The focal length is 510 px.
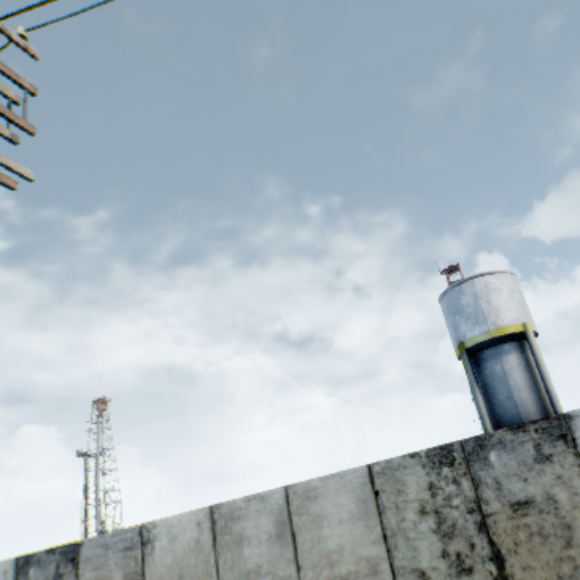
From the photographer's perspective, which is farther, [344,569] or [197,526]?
[197,526]

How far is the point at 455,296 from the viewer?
964 inches

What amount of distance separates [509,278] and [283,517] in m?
20.7

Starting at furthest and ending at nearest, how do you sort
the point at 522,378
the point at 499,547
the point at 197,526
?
1. the point at 522,378
2. the point at 197,526
3. the point at 499,547

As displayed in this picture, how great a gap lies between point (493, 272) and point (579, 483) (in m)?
20.0

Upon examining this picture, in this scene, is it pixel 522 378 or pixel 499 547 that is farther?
pixel 522 378

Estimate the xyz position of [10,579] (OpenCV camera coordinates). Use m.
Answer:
(-4.35, 4.60, 8.54)

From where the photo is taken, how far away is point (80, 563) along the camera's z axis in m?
8.03

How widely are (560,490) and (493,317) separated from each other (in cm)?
1888

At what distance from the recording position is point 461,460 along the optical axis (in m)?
5.96

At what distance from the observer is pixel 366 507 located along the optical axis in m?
6.31

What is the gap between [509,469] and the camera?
5.68 m

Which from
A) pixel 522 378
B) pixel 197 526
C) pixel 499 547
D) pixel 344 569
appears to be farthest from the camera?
pixel 522 378

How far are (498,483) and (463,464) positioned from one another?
445mm

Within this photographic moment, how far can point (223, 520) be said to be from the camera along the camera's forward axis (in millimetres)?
7171

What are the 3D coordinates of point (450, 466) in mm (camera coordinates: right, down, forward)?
(1990, 2167, 5997)

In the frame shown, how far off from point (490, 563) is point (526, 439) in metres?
1.45

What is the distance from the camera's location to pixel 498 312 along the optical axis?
23.0 meters

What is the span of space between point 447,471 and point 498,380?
1835cm

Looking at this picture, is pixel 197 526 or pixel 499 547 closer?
pixel 499 547

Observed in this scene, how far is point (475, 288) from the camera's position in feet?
78.2

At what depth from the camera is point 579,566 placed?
5.08 metres

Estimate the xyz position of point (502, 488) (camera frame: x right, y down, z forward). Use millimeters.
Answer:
(2508, 2328, 5652)
